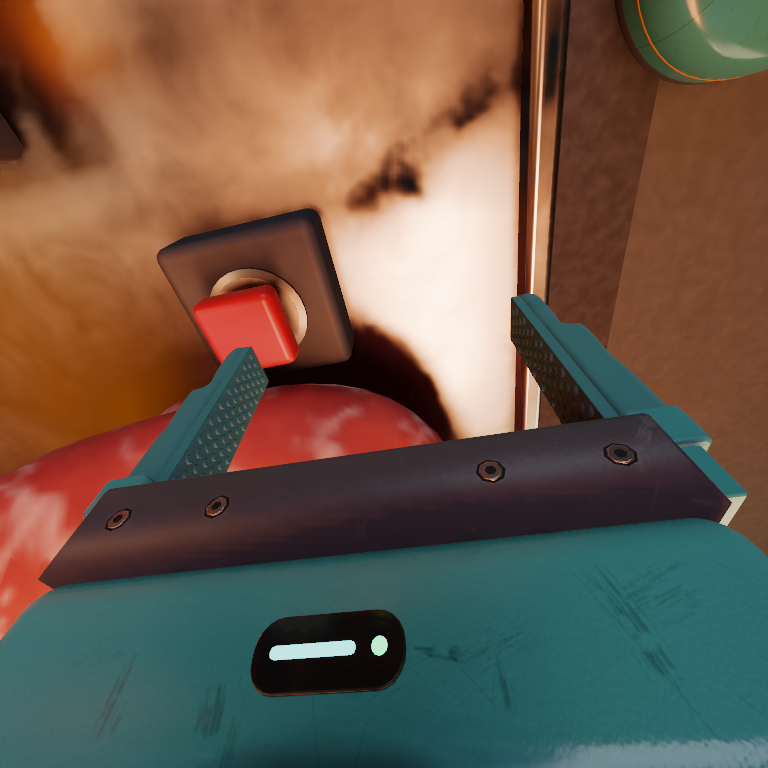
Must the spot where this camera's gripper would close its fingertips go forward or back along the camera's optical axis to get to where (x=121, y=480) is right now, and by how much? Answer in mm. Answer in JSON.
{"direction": "back", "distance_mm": 61}

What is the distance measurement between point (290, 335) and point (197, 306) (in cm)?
5.7

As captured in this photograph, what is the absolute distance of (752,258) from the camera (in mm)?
1138

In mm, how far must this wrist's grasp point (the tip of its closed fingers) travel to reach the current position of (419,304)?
155

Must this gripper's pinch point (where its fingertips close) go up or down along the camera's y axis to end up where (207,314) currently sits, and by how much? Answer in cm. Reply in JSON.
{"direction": "up", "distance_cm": 2.4}

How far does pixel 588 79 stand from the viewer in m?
0.866

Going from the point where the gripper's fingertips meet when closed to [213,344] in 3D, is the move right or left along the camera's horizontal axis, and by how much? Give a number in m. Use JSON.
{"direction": "left", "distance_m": 0.108}

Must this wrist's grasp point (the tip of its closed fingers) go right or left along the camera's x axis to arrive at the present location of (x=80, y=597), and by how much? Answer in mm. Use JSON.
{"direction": "left", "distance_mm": 46}

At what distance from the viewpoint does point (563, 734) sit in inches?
1.29

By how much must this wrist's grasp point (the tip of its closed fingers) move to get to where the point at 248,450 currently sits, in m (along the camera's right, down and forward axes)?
(-0.084, 0.060, 0.068)

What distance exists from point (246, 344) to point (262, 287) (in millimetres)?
38

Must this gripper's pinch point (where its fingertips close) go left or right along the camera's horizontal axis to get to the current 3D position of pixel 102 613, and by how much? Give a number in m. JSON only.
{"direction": "left", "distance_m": 0.040}

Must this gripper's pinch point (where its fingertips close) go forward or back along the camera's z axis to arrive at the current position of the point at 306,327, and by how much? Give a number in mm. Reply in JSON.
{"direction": "forward", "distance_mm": 101}

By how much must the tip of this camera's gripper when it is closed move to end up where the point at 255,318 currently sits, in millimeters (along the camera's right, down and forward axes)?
(-77, -22, 61)

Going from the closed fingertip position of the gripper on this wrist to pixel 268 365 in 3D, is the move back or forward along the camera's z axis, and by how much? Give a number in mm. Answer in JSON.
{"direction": "forward", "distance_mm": 81}

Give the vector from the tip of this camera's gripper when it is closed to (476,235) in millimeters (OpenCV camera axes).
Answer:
(72, -95, 112)

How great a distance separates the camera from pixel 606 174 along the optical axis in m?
0.986

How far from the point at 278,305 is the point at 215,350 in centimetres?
5.2

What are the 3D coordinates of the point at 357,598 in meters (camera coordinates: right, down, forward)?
(-0.004, 0.029, 0.046)

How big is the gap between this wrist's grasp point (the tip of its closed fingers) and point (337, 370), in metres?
0.187
